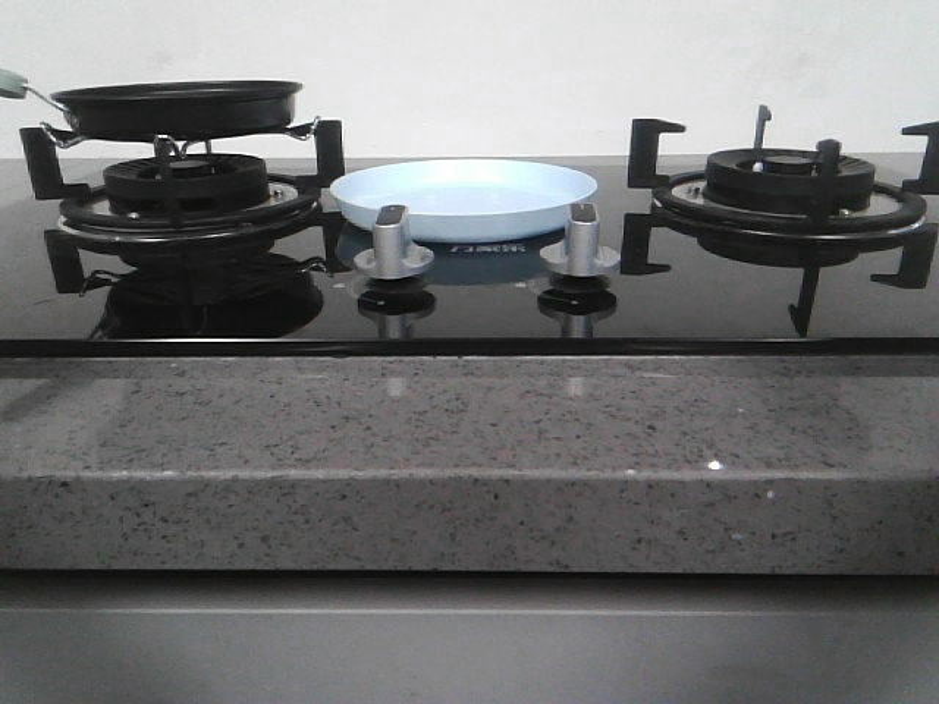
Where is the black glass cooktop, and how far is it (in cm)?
(477, 299), 85.2 cm
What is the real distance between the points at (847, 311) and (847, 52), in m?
0.28
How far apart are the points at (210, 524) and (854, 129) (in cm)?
78.2
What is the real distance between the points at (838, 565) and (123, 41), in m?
0.81
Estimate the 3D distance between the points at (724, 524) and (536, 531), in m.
0.06
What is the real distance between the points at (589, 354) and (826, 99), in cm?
61.6
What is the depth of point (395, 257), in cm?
34.8
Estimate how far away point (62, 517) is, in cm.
24.0
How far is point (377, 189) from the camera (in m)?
0.55
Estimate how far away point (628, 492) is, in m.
0.23
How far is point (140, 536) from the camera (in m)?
0.24
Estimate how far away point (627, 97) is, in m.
0.76
